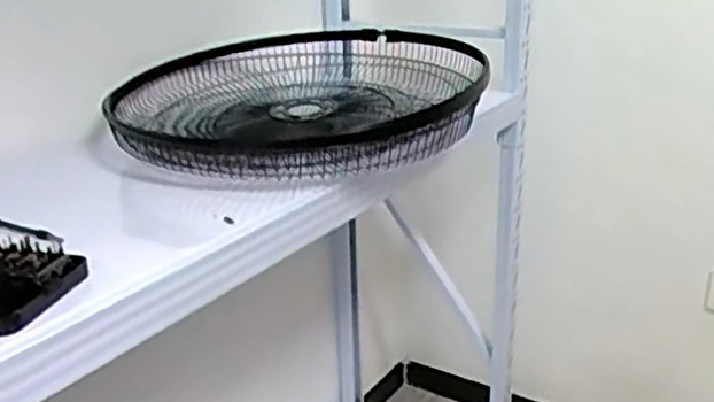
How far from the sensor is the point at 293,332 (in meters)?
1.528

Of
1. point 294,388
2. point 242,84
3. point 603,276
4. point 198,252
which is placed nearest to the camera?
point 198,252

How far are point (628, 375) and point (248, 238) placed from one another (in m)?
1.305

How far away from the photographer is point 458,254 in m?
1.786

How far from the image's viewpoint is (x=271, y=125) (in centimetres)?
102.0

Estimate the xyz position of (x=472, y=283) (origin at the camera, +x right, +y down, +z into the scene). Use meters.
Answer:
(0.285, 0.203, 1.804)

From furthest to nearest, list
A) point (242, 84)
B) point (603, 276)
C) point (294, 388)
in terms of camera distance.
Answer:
1. point (603, 276)
2. point (294, 388)
3. point (242, 84)

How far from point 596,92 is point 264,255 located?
1.064m

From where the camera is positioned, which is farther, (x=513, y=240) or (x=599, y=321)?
(x=599, y=321)

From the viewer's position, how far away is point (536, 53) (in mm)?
1521

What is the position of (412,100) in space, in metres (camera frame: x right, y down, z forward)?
(0.080, -0.144, 1.045)

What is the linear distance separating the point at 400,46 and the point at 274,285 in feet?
1.728

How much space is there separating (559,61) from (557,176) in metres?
0.283

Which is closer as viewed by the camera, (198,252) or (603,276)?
(198,252)

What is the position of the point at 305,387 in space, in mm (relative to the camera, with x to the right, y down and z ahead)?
(-111, 406, 1590)

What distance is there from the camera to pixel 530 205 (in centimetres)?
171.0

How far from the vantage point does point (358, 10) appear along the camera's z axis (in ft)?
4.953

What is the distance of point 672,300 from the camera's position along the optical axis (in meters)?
1.686

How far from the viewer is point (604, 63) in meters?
1.550

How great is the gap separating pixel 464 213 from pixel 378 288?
1.003ft

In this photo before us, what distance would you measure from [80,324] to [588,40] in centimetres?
126.0

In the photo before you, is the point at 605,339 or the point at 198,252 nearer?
the point at 198,252

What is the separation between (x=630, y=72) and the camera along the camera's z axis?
61.58 inches
